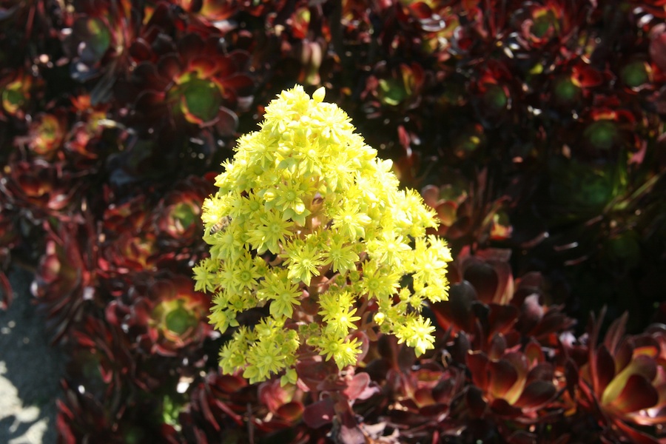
When you look at this photo, can you tell me which of the two, the succulent rosette at (194, 82) or the aeonium plant at (316, 246), is positioned farther away from the camera that took it? succulent rosette
How far back from the lens is the burgundy leaf at (635, 395)? In millimetres, please. Roughly is fine. Digits only. 740
Need depth of the surface at (337, 80) from the camera. In millimetres, please. Roughly is fine. Digits only. 981
